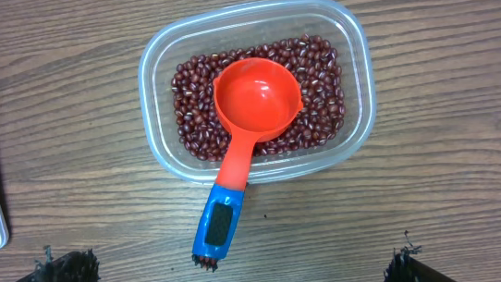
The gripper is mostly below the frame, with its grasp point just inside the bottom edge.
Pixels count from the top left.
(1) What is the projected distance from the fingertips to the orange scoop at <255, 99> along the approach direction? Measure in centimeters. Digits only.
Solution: 16.6
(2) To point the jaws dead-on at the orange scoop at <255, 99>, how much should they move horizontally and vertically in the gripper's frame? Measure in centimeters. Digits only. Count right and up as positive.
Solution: 0.9, 1.4
